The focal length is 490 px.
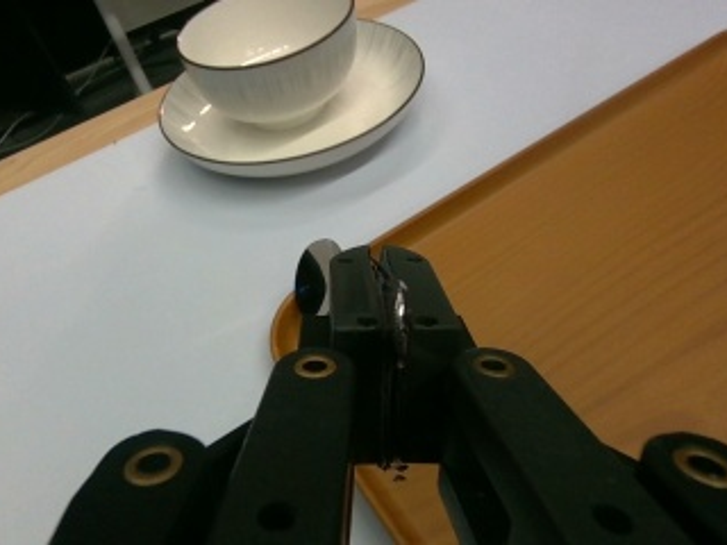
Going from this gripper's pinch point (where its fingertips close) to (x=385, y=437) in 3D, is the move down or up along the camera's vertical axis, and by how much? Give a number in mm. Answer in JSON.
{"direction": "down", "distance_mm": 21}

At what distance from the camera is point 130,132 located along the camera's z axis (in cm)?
41.4

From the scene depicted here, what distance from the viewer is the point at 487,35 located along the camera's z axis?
15.80 inches

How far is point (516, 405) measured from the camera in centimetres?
6.8

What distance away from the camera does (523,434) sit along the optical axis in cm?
6.2

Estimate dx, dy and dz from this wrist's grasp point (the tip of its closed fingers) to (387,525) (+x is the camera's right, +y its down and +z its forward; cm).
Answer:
(0.6, 7.9, 5.4)

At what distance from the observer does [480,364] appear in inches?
3.06

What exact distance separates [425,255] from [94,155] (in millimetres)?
274

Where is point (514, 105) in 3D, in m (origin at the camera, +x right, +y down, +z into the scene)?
(0.100, -0.111, 0.336)

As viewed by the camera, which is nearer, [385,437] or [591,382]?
[385,437]

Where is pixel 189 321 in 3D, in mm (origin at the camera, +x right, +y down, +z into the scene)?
(-91, 25, 251)

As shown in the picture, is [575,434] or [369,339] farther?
[369,339]

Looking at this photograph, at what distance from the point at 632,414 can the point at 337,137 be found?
0.229 m

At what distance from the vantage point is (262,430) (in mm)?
61

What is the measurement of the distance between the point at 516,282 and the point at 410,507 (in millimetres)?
115

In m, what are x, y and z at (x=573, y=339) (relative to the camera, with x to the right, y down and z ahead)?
(0.090, 0.029, 0.218)

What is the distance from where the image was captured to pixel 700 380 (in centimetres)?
20.0

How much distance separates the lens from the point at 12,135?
162.3cm

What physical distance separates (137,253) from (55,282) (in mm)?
51

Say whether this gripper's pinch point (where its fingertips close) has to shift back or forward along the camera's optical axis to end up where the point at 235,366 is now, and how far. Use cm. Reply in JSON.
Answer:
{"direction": "forward", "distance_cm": 11.6}

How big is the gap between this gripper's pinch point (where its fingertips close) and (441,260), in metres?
0.145

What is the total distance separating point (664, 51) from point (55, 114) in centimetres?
169.5

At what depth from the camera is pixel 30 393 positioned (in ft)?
0.765

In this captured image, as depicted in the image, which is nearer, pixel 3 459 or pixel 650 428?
pixel 650 428

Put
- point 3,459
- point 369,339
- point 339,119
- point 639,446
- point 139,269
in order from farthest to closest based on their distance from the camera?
point 339,119, point 139,269, point 3,459, point 639,446, point 369,339

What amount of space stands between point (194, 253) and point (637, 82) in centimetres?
28.7

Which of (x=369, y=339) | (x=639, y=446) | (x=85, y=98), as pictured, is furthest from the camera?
(x=85, y=98)
